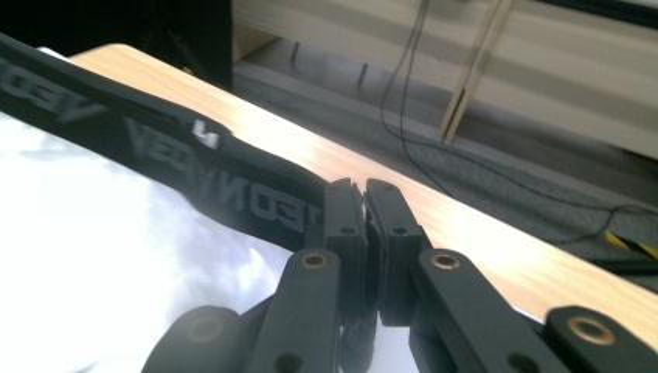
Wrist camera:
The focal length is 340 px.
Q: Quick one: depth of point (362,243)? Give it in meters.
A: 0.079 m
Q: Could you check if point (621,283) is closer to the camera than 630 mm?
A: yep
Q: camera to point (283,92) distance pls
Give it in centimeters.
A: 163.0 cm
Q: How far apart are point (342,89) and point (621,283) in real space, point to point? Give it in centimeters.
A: 151.3 cm
